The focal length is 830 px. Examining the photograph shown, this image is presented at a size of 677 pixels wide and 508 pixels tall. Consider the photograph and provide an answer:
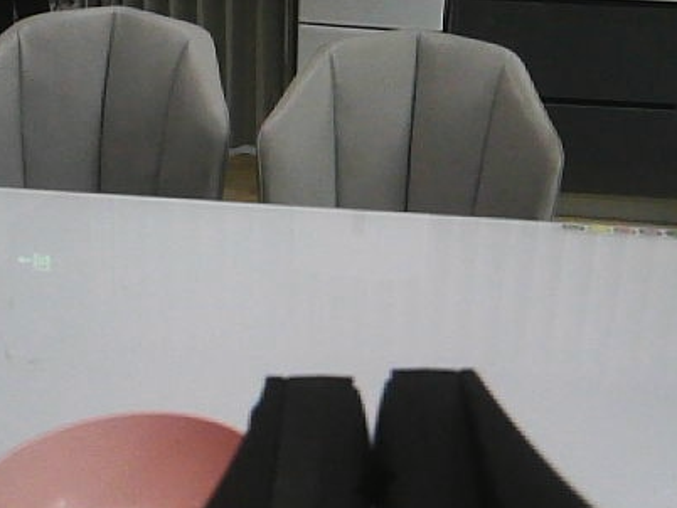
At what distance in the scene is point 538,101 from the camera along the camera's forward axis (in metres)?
1.27

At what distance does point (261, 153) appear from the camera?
1283mm

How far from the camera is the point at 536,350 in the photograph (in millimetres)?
630

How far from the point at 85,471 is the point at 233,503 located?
0.34m

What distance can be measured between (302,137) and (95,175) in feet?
1.30

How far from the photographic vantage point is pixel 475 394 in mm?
107

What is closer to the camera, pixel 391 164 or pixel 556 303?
pixel 556 303

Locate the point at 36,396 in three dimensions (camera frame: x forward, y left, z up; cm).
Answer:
(54.1, 19.2, -9.0)

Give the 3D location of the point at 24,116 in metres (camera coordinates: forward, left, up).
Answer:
(1.405, 0.530, 0.232)

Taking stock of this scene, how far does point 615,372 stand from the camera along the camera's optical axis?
0.60 meters

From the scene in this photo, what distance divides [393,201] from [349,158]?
0.10 metres

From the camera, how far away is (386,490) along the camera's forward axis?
0.10m

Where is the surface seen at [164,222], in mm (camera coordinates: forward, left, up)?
(865, 181, 33)

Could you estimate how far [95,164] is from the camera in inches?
56.89

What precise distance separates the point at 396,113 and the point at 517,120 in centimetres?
20.6

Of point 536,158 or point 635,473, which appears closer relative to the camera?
point 635,473

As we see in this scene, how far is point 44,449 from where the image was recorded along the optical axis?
0.39 m

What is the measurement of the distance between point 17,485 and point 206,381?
0.20 meters

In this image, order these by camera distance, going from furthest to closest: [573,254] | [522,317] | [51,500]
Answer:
[573,254]
[522,317]
[51,500]

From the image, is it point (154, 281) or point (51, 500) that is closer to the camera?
point (51, 500)

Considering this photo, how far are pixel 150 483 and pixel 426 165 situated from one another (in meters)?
1.01

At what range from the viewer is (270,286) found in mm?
721

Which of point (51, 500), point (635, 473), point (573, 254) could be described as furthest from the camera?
point (573, 254)
